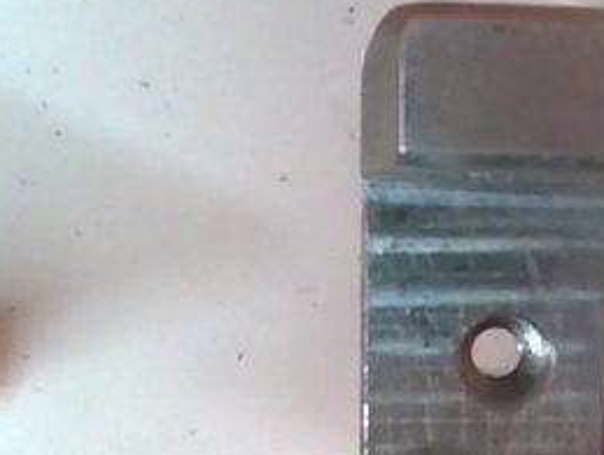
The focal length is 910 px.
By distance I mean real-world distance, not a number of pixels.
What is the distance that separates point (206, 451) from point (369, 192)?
0.107 meters

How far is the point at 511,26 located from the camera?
7.2 centimetres

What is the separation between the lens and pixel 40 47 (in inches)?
7.22

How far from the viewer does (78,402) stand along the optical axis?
172 millimetres

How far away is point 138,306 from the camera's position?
0.573 ft

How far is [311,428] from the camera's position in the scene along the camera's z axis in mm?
170

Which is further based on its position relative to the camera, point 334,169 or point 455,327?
point 334,169

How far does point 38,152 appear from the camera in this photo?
18.0 centimetres

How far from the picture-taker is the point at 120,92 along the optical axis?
18.2cm

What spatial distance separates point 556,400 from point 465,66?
0.028 meters

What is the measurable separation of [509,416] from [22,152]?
129 millimetres

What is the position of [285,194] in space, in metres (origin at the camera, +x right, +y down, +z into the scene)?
(-0.003, -0.006, 0.178)

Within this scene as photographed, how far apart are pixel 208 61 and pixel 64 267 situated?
47 millimetres

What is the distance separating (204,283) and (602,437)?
0.111 m

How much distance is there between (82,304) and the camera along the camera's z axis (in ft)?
0.574

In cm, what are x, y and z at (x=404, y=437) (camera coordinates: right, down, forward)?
(0.8, 1.8, 7.4)

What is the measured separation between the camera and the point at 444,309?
7.5 centimetres

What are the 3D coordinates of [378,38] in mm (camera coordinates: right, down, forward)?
(6, -15, 75)

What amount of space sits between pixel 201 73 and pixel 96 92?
20 millimetres
